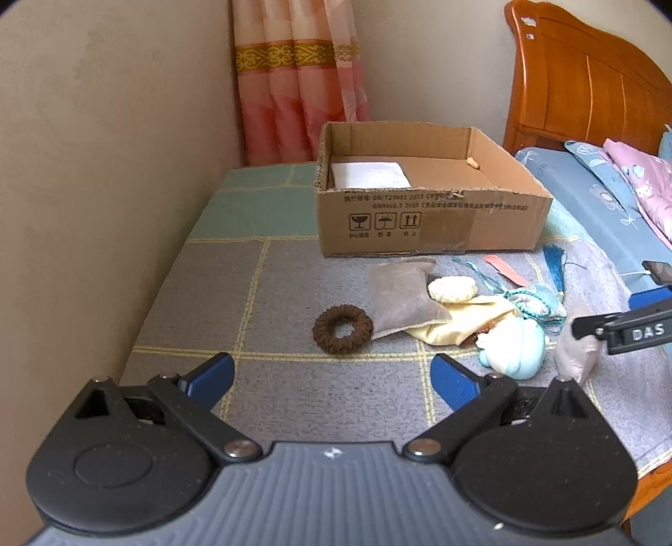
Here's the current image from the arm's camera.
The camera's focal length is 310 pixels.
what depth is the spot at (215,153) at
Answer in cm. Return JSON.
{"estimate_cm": 52.0}
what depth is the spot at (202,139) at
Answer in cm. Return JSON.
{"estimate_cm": 45.6}
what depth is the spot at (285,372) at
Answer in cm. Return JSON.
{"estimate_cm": 22.9}
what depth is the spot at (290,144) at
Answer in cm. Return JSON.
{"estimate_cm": 70.6}
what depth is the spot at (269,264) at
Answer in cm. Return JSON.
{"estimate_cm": 31.8}
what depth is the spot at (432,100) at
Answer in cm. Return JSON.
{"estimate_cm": 100.1}
